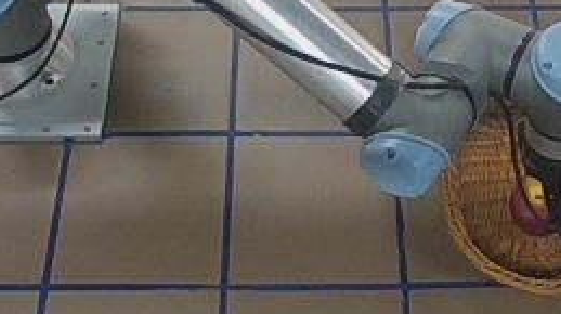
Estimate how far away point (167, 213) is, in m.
1.120
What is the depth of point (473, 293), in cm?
105.8
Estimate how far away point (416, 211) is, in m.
1.117
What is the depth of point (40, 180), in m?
1.148
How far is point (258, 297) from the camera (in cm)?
105.7
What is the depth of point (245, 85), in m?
1.222
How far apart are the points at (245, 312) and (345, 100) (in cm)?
41.5
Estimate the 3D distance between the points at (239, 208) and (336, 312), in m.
0.202
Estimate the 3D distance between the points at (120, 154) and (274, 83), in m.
0.256
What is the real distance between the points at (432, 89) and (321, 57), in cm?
11.1
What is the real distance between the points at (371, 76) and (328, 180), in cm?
42.5
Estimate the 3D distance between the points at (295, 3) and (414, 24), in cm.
58.7
